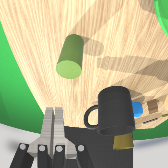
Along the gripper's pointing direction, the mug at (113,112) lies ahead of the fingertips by 4.0 cm.
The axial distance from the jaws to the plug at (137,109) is 7.1 cm.
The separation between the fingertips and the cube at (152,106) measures 25.2 cm.
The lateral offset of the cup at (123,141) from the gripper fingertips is 19.6 cm right.
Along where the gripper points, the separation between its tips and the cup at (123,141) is 4.2 cm.
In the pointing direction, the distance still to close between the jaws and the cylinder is 3.6 cm.
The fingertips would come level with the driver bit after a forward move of 9.0 cm.
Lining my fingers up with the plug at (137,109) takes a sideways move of 18.1 cm right.
